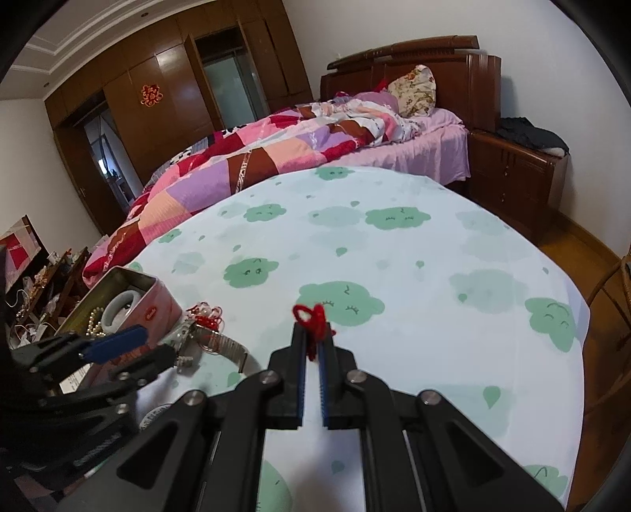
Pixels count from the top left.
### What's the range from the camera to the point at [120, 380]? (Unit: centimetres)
9.5

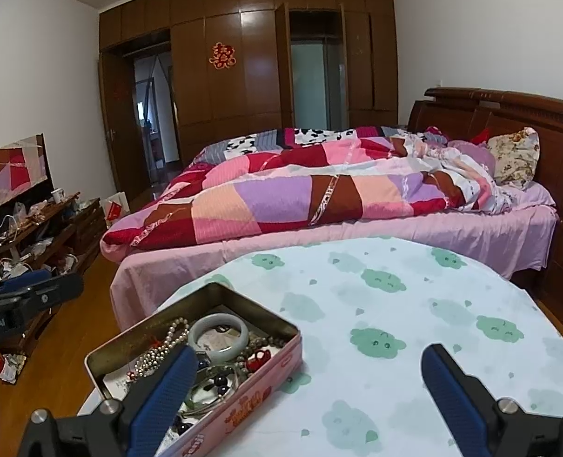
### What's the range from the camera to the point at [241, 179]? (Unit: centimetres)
105.8

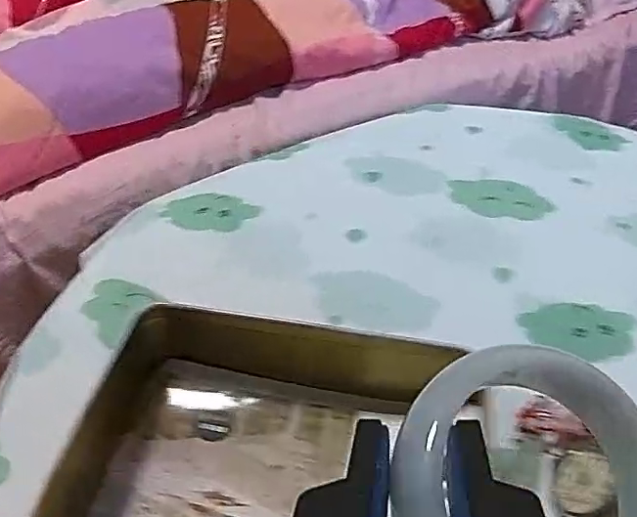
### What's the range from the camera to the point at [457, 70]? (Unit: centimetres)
99.6

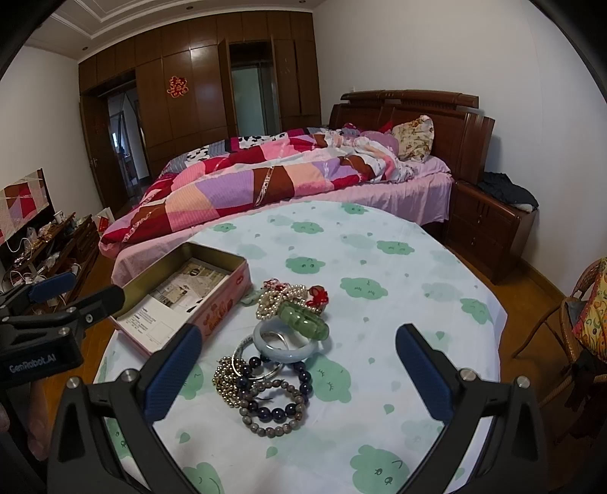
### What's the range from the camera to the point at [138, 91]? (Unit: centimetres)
196.2

